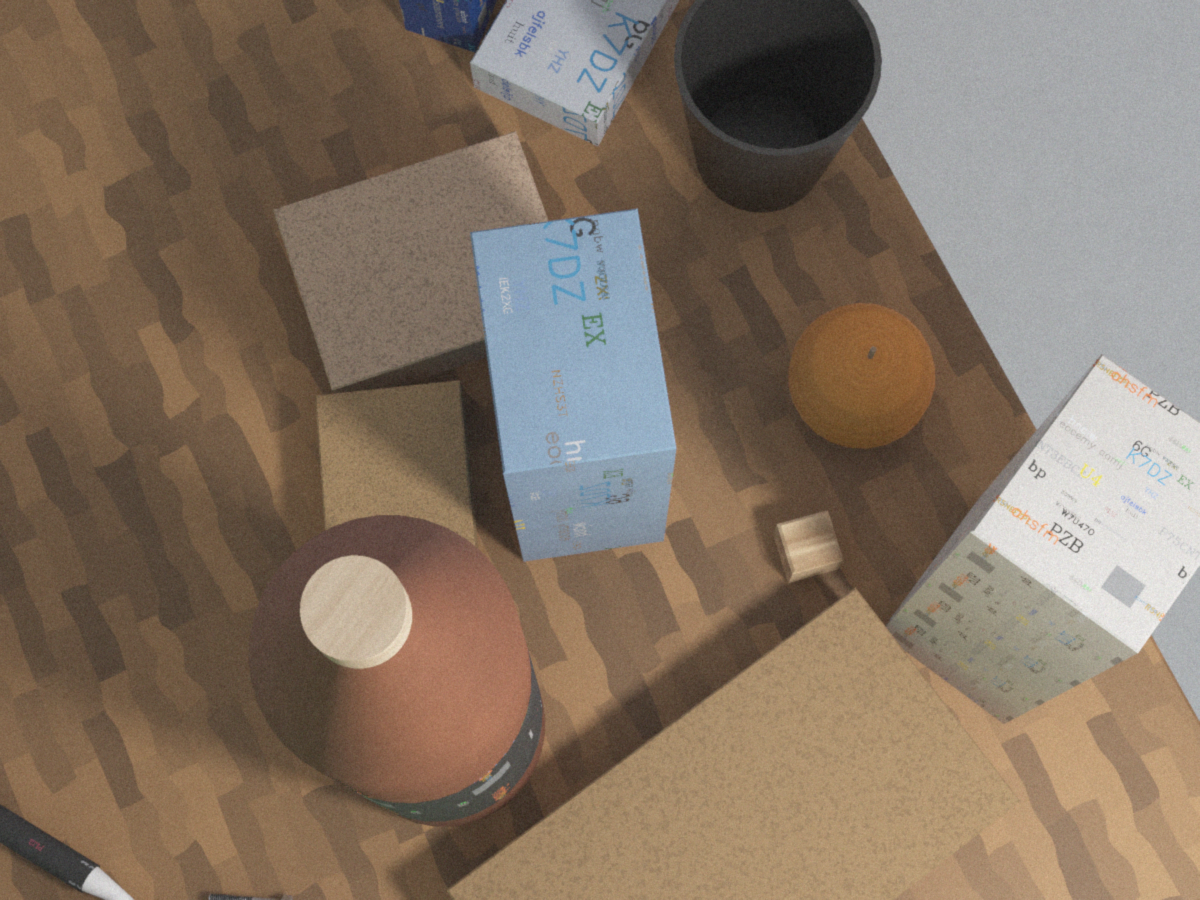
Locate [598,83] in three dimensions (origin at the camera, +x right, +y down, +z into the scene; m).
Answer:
(-0.001, -0.170, 0.883)

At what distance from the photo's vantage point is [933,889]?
2.690ft

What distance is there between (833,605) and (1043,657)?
126 mm

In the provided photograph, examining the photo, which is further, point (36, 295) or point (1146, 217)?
point (1146, 217)

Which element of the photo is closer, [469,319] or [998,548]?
[998,548]

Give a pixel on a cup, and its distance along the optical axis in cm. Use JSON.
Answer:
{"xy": [773, 92], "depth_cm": 90.5}

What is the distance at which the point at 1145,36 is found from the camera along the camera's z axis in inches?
64.37

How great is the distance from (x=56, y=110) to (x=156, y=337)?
0.13m

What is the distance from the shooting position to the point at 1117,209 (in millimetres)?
1596

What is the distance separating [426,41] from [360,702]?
1.459 ft

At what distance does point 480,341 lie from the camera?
85.4 cm

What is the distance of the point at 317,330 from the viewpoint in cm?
85.4

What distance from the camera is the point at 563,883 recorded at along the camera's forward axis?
784mm

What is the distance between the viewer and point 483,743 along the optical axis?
608 millimetres

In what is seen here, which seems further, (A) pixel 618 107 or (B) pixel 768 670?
(A) pixel 618 107

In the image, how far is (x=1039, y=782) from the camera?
0.83m

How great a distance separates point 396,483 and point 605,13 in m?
0.24

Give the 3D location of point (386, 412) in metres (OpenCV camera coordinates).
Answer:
(-0.095, -0.017, 0.846)
